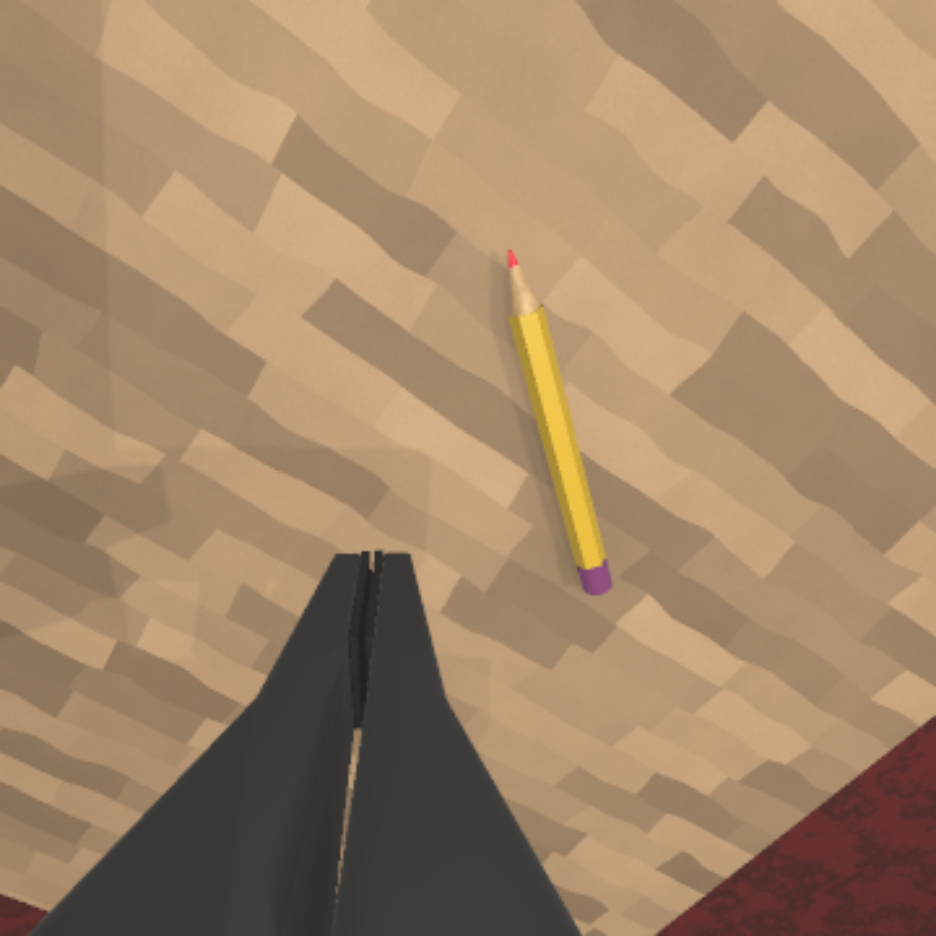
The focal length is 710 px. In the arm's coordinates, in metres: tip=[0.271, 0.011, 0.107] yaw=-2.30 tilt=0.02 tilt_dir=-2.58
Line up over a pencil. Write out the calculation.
Pencil: at (557, 430)
Going straight down, the gripper lands at: (388, 422)
Gap right in the image ≈ 0.045 m
Gap up in the image ≈ 0.000 m
Image right, in the arm's axes = (cos(yaw), sin(yaw)) = (cos(-2.30), sin(-2.30)) = (-0.666, -0.746)
Image up, in the arm's axes = (-sin(yaw), cos(yaw)) = (0.746, -0.666)
Move = gap right × image right + gap up × image up = 0.045 × (-0.666, -0.746) + 0.000 × (0.746, -0.666) = (-0.030, -0.034) m
Goal = tip + move = (0.271, 0.011) + (-0.030, -0.034) = (0.241, -0.023) m
Length of the move = √((-0.030)² + (-0.034)²) = 0.045 m
Already lined up (within 0.02 m)? 0.045 ≥ 0.02, so no
